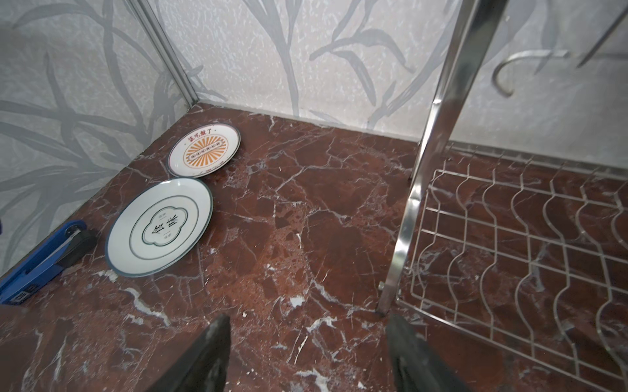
[INFO] measured depth of the dish rack at (415,190): 209 millimetres.
[INFO] the point at (67,41) depth (from camera): 479 millimetres.
[INFO] d(the point at (305,215), the dish rack at (415,190)): 223 millimetres.
[INFO] the point at (434,146) distance from viewpoint: 164 millimetres.
[INFO] range to the point at (305,215): 404 millimetres.
